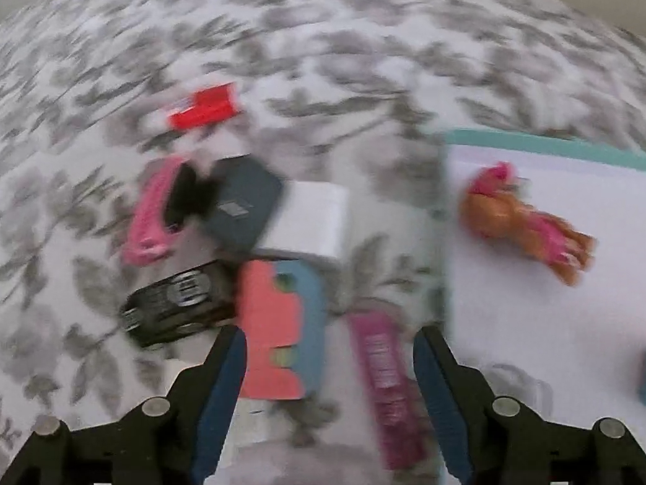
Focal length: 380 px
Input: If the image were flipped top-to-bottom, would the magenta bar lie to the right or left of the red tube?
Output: right
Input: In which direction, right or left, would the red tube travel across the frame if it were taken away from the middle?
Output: left
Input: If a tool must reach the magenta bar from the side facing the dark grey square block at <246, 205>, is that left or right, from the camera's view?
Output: left
